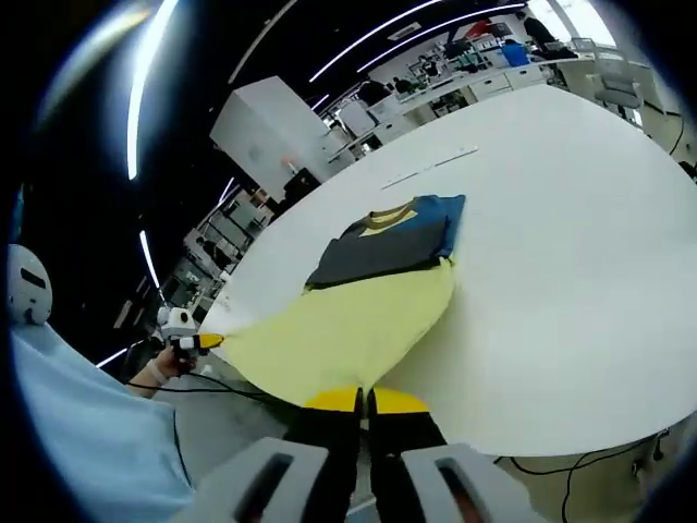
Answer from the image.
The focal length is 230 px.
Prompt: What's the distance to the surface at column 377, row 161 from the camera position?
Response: 89.4 cm

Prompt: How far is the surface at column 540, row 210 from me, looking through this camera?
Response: 22.3 cm

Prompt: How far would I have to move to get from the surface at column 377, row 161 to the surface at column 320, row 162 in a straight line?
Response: 201.1 cm

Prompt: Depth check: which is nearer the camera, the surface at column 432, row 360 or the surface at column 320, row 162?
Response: the surface at column 432, row 360

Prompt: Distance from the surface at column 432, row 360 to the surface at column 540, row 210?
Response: 23.5 cm

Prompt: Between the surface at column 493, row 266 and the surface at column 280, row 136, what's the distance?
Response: 283.0 cm

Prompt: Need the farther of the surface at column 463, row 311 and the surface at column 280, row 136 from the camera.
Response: the surface at column 280, row 136

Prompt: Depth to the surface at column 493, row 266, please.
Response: 23.1 cm

